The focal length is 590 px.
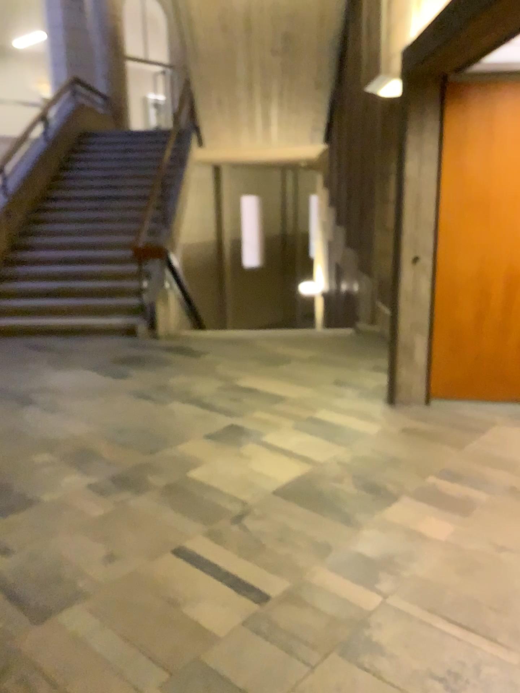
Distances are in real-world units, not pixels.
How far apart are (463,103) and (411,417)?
1934 mm

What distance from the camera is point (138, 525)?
2547 millimetres

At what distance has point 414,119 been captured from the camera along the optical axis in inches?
140

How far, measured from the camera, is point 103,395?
423 cm

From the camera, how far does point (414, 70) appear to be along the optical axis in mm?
3223

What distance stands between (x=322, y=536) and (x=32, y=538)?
121cm

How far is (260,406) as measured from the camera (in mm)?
3994

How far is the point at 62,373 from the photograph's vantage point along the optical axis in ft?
15.7

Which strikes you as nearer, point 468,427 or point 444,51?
point 444,51

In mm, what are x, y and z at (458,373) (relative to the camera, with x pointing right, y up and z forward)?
(1315, -230, 3895)

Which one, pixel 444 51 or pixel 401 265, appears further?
pixel 401 265

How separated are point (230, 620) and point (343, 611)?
39cm

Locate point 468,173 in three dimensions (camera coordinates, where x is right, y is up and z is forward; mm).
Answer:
(1275, 1007, 3580)

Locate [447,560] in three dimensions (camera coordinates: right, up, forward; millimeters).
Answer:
(725, -854, 2271)

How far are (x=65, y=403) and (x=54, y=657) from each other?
7.98 ft

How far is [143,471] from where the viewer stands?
305cm

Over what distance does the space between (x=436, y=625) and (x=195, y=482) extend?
1358 mm

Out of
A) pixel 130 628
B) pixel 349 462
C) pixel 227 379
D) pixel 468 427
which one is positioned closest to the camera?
pixel 130 628

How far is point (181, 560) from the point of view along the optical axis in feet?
7.55

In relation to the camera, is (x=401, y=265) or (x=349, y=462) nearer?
(x=349, y=462)

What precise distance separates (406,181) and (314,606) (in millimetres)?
2606

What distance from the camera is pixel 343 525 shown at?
253 cm

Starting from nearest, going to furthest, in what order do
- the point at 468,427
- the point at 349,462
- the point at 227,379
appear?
the point at 349,462 → the point at 468,427 → the point at 227,379
